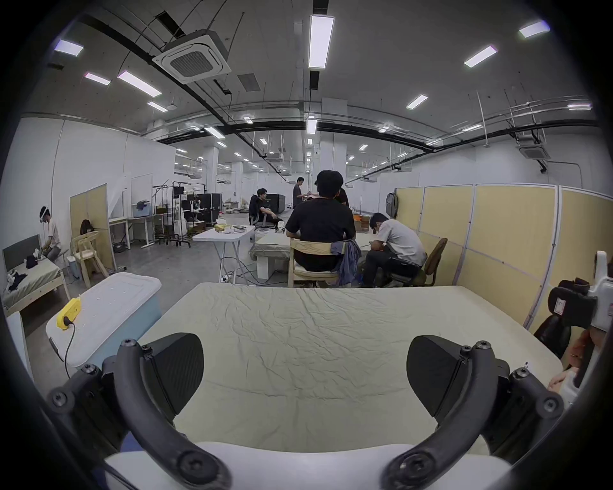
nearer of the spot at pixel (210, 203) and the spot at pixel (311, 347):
the spot at pixel (311, 347)
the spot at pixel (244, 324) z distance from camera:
0.715 m
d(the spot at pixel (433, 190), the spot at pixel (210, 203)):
6.455 m
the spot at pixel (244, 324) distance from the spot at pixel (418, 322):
0.825 m
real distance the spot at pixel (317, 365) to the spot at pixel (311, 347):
0.093 m
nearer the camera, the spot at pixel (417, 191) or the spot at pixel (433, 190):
the spot at pixel (433, 190)
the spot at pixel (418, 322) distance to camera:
0.742 m
